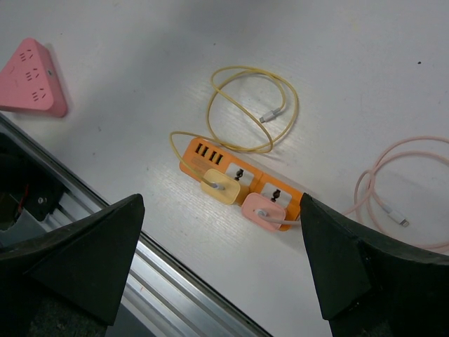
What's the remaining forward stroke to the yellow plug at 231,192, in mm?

80 millimetres.

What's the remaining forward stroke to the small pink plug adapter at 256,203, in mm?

67 millimetres.

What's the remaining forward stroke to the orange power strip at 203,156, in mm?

152 millimetres.

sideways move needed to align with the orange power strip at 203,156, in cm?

Left: 2.9 centimetres.

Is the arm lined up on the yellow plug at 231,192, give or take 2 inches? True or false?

False.

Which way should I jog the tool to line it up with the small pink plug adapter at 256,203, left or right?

Right.

